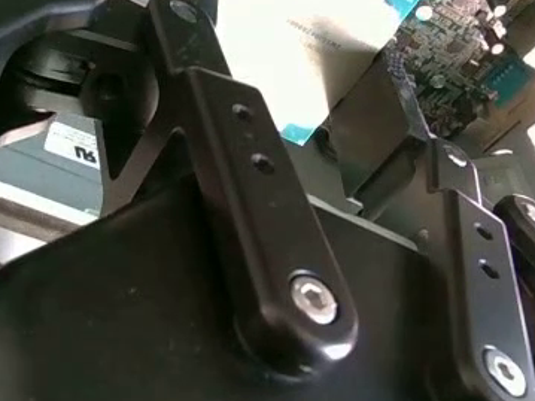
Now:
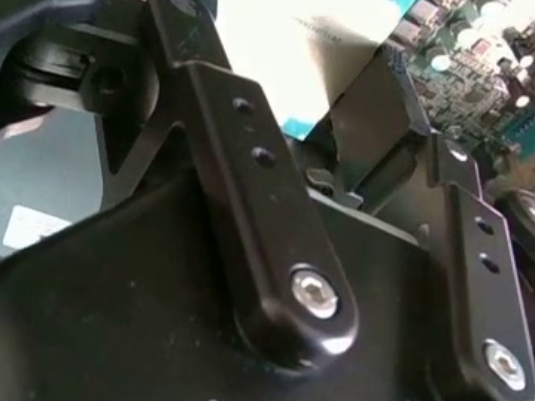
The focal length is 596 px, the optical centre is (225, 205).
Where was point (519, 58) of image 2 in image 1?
[493, 9]
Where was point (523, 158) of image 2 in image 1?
[500, 104]
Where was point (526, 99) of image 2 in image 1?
[501, 47]
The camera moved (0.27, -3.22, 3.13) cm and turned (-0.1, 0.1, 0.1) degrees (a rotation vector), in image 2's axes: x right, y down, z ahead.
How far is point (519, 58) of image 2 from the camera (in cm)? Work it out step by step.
Match in image 1: (493, 9)
Lens distortion: small
Without the rotation = (493, 9) rotated by (0.1, -0.1, -0.1) degrees = (492, 8)
Shift in y = 8 - 58 = -50 px
Pixels from centre = 8 - 205 = -197 px
Depth = (focal length * move down - pixels from centre * move ahead) / shift = (596 * (-3.22) - (-197) * 3.13) / (-50) = (-1919.12 - (-616.61)) / (-50) = -1302.51 / (-50) = 26.1 cm
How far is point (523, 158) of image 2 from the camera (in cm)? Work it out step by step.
Match in image 1: (500, 104)
Lens distortion: small
Without the rotation = (500, 104) rotated by (0.1, -0.1, -0.1) degrees = (499, 103)
Shift in y = 103 - 158 = -55 px
Pixels from centre = 103 - 205 = -102 px
Depth = (focal length * move down - pixels from centre * move ahead) / shift = (596 * (-3.22) - (-102) * 3.13) / (-55) = (-1919.12 - (-319.26)) / (-55) = -1599.86 / (-55) = 29.1 cm
